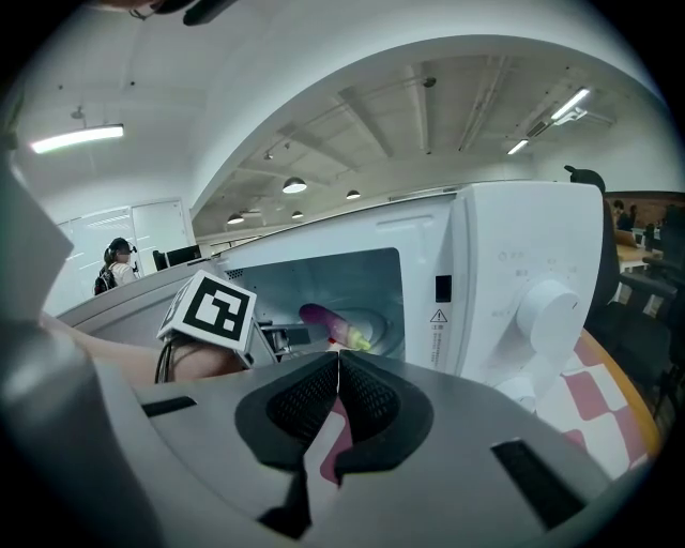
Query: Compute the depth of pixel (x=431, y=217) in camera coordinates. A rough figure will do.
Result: 10 cm
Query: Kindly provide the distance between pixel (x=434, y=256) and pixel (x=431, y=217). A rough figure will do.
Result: 3 cm
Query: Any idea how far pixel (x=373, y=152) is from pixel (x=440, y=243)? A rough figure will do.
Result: 544 cm
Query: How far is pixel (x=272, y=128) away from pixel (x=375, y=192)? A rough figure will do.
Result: 439 cm
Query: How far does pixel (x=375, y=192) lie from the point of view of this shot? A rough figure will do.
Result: 501 cm
